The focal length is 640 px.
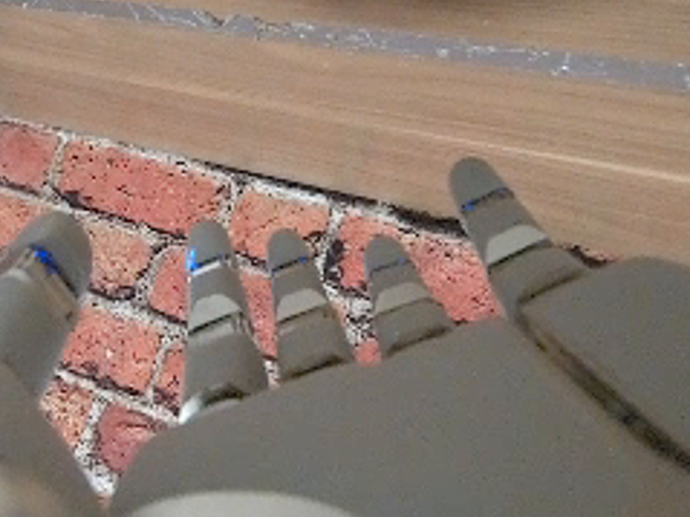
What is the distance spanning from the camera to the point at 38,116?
0.58m

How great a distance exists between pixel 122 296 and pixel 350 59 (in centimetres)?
36.5

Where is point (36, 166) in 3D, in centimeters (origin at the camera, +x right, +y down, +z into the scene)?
(-31.9, -8.7, 61.4)

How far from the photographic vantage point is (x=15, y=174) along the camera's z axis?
617mm

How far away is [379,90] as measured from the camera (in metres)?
0.32

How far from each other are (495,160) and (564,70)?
11.2cm

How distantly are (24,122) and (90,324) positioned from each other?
0.717 feet

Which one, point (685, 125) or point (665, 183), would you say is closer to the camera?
point (685, 125)

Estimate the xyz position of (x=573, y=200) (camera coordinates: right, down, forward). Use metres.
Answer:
(0.129, -0.032, 0.403)

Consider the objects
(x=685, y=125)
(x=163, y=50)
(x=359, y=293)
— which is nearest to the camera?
(x=685, y=125)

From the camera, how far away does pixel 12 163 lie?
621 millimetres

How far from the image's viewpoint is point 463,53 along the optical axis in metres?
0.27

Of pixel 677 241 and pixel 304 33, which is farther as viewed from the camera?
pixel 677 241

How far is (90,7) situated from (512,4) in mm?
206

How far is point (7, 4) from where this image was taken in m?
0.33

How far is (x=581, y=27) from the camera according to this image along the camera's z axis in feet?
0.75

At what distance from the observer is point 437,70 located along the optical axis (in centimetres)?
28.5

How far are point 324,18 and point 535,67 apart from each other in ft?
0.28

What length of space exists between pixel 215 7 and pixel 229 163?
0.919 ft

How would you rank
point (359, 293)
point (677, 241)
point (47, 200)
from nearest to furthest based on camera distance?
point (677, 241) < point (359, 293) < point (47, 200)

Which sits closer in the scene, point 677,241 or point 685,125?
point 685,125

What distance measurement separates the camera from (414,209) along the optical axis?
0.53m

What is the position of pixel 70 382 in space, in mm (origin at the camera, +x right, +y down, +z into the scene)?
(-256, 106, 568)
